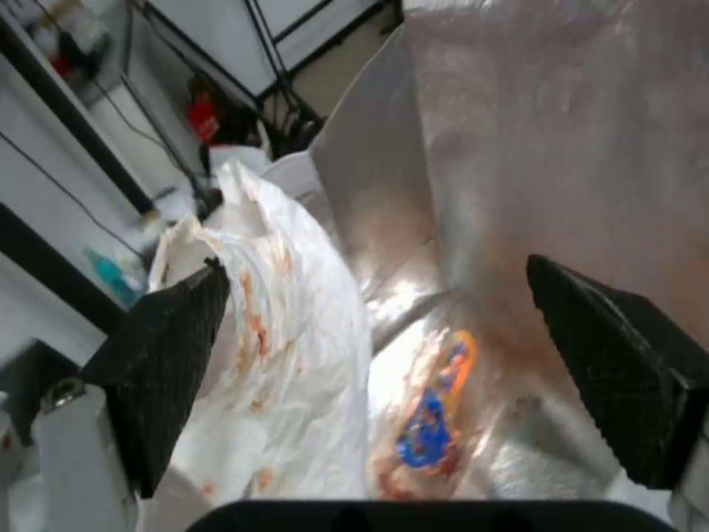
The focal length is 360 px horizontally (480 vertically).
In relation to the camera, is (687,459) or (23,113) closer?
(687,459)

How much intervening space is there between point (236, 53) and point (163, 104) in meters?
0.94

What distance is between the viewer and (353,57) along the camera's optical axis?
2.74 meters

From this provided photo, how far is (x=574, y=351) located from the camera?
0.10 m

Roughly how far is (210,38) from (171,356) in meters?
2.89

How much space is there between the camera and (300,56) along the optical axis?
2.82m

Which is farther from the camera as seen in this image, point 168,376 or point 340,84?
point 340,84

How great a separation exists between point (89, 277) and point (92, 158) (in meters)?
0.55

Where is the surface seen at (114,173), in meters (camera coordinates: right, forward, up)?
(-0.812, 1.206, 0.223)

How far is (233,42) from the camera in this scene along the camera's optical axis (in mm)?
2604

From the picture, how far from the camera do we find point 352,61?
2696 millimetres

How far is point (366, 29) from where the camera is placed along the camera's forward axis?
2.90m

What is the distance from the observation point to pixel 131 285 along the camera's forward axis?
3.120 feet

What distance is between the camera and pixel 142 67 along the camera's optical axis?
180.9 cm

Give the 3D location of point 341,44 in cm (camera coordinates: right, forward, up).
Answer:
(-11.5, 291.1, 131.7)

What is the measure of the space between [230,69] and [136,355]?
9.706ft

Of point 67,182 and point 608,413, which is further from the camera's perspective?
point 67,182
